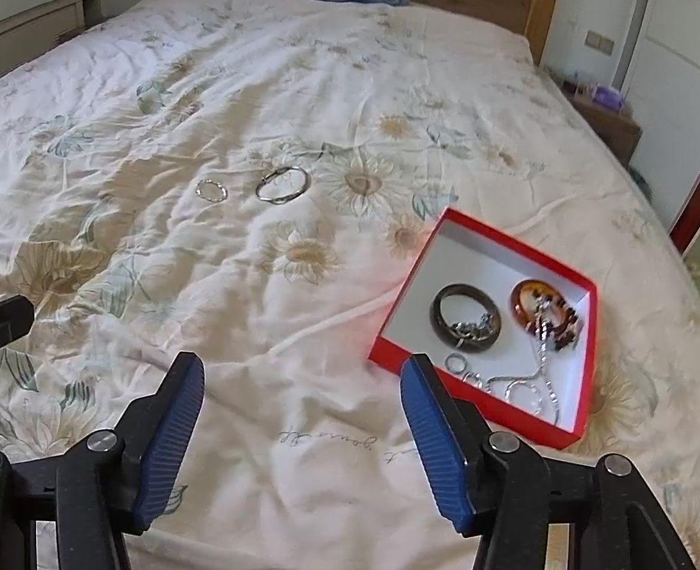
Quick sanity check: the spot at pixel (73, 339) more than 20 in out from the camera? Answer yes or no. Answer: No
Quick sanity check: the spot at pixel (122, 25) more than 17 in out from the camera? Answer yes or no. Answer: Yes
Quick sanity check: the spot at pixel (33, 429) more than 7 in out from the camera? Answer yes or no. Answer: Yes
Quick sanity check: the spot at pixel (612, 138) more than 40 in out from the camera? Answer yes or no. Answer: Yes
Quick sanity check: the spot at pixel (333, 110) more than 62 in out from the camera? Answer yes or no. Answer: No
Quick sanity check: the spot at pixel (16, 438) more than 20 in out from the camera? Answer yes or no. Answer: No
